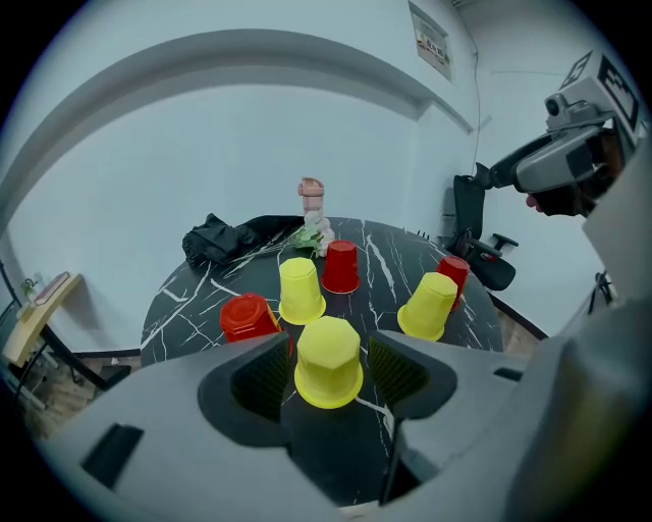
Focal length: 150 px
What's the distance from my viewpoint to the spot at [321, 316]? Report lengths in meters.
About 0.223 m

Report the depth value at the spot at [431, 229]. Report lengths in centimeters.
About 110.5 cm

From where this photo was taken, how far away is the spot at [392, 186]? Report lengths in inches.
About 34.1 in

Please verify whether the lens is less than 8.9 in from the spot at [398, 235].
No

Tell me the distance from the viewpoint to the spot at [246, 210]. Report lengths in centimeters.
About 59.7 cm

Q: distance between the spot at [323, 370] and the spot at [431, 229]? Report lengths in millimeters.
About 1351 mm

